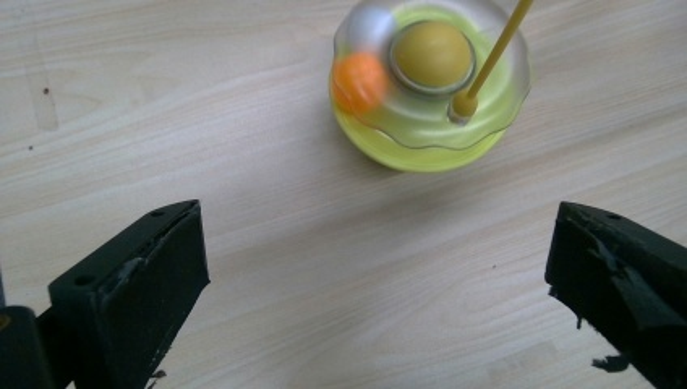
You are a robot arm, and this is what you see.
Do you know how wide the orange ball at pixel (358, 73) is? 2.4 centimetres.
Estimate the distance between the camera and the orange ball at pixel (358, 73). 14.8 centimetres.
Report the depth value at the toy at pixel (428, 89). 14.3 centimetres.
